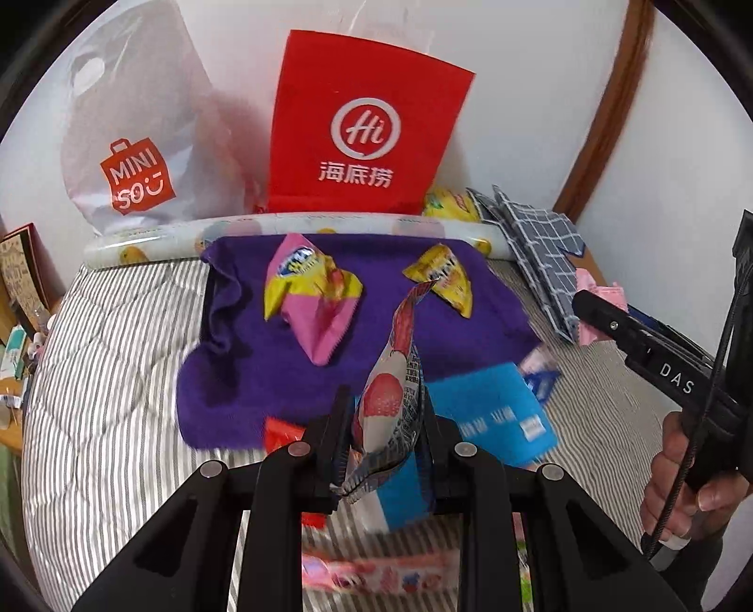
Q: To put the purple cloth @ x=262, y=372 dead centre, is aiming the camera a bit more to the right the correct fix?
A. yes
B. no
A: B. no
Q: If the camera had to face away from the purple cloth @ x=262, y=372, which way would it rotate, right or left?
A. left
B. right
A: B. right
